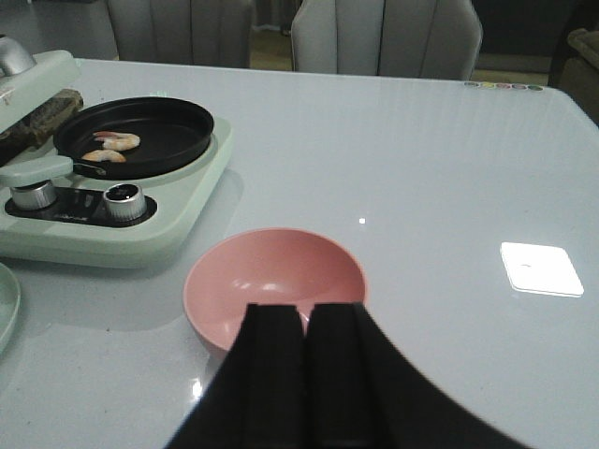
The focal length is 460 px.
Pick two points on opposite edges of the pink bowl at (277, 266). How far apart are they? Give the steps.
Real size ≈ 13.0 cm
Edges: (184, 307), (350, 254)
Size in pixels = √((350 - 184)² + (307 - 254)²) = 174 px
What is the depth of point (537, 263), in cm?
45.0
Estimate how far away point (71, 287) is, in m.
0.414
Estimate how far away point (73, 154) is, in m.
0.480
